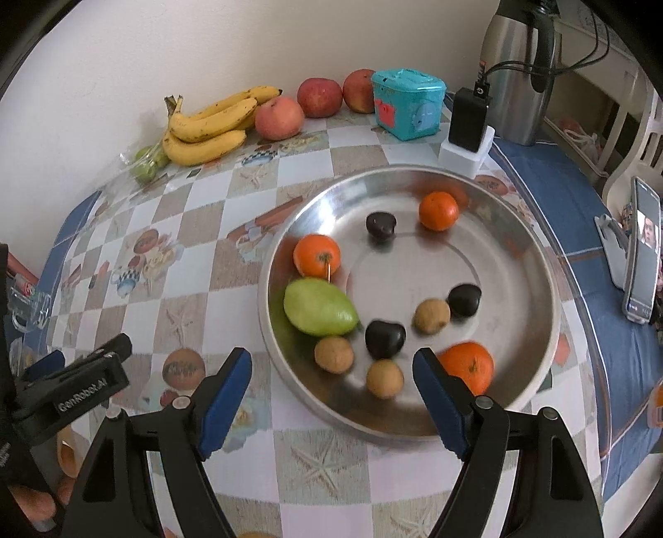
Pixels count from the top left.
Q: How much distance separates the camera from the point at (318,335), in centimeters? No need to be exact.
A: 17 cm
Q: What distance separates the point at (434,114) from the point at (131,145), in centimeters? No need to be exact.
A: 60 cm
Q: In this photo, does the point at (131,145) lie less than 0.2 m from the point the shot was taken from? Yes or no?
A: no
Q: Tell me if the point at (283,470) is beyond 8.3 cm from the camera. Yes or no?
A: yes
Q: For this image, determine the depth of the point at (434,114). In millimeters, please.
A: 252 mm
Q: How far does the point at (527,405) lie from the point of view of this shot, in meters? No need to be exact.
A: 0.13 m
